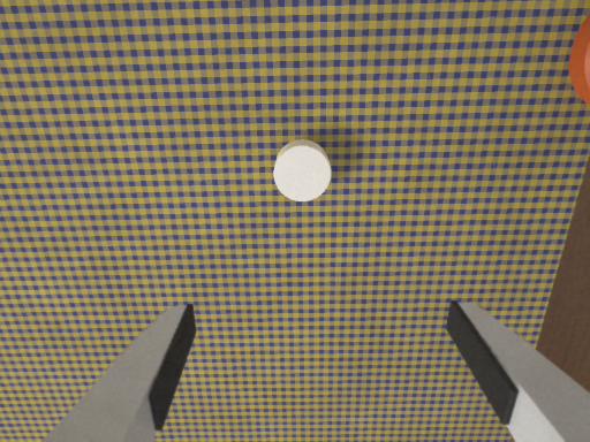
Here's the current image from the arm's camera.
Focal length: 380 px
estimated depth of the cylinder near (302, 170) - 295 mm.
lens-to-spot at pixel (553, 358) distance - 1275 mm.
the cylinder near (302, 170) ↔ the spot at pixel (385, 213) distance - 92 mm.
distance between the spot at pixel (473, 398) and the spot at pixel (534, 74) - 337 mm.
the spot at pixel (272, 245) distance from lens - 350 mm.
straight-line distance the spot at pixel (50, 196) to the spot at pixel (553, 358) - 1521 mm.
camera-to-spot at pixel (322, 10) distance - 277 mm.
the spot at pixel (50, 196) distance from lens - 333 mm.
